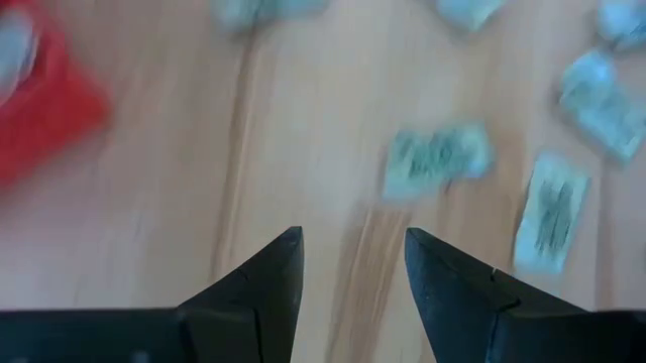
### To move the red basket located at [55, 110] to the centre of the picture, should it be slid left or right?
right

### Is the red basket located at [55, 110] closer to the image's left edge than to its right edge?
yes

